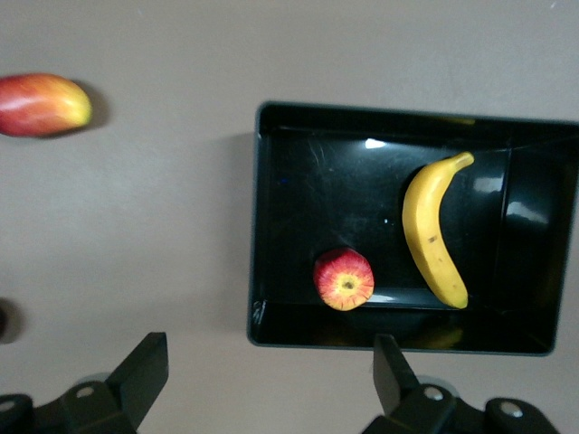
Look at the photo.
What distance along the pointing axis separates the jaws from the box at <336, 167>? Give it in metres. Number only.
0.278
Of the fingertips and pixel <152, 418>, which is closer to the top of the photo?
the fingertips
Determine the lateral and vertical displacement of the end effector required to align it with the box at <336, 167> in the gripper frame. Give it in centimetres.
6.5 right, 10.4 up
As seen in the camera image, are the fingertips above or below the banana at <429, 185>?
below
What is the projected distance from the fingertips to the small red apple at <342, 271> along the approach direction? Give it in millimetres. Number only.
220
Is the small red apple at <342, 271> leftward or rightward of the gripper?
right
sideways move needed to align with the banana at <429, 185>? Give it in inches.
6.6 right
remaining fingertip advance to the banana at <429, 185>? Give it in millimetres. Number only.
245
